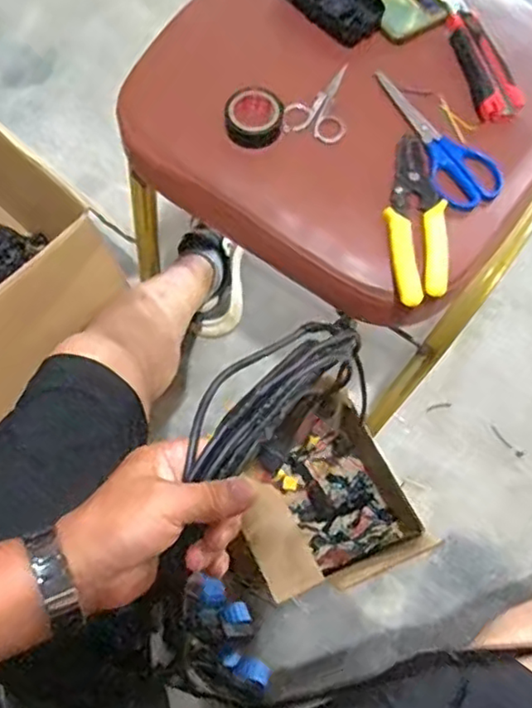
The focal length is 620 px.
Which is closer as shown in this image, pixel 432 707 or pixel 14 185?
pixel 432 707

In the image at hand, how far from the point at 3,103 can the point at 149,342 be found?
708 millimetres

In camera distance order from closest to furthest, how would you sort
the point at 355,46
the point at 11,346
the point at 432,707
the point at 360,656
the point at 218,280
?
the point at 432,707 → the point at 355,46 → the point at 11,346 → the point at 360,656 → the point at 218,280

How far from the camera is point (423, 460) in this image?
92.4cm

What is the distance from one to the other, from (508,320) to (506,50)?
0.49m

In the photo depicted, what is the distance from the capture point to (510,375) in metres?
0.99

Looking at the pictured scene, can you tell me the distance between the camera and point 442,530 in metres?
0.88

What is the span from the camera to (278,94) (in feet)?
1.90

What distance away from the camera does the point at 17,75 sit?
1155 mm

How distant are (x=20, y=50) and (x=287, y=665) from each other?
3.785ft

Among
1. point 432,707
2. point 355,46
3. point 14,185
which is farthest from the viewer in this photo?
point 14,185

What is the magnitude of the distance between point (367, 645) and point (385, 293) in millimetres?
519

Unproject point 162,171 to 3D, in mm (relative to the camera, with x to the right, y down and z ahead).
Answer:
(-95, -165, 572)

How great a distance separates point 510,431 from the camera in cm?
95.1

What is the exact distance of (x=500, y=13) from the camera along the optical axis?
649mm

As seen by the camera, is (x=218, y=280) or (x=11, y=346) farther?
(x=218, y=280)

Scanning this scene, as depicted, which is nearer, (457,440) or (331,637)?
(331,637)

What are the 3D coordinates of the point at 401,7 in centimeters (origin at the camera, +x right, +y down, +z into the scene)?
(13.0, -33.3, 62.8)

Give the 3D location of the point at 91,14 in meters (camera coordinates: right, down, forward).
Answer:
(-0.334, -0.645, 1.213)

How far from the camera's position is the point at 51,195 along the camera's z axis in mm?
1156

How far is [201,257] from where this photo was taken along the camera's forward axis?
887mm

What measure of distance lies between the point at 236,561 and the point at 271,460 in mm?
154

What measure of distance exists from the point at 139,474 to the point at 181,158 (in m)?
0.33
